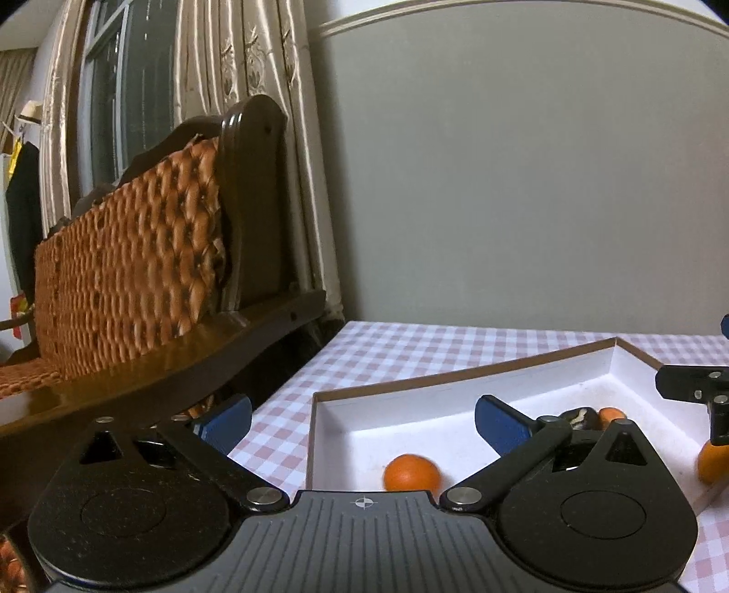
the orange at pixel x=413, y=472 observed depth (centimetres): 20
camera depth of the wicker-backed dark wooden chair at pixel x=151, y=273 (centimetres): 51
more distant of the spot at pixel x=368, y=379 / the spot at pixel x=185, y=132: spot at pixel x=185, y=132
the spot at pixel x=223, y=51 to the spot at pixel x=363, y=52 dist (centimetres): 27
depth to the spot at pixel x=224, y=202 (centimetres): 45
